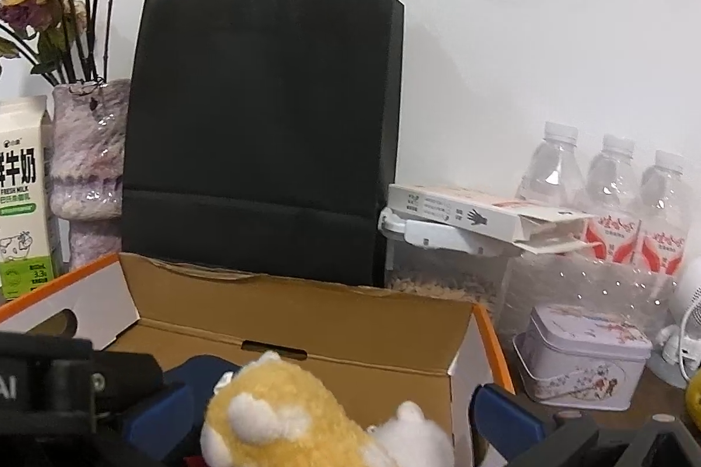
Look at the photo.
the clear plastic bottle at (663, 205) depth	33.7 centimetres.
